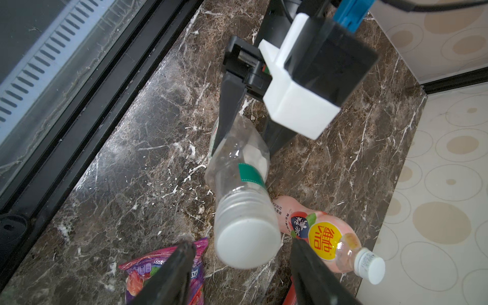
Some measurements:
the white cap at (248, 245) camera range: 0.097 m
the white cap at (248, 245) offset from gripper (L/R): right by 0.002 m
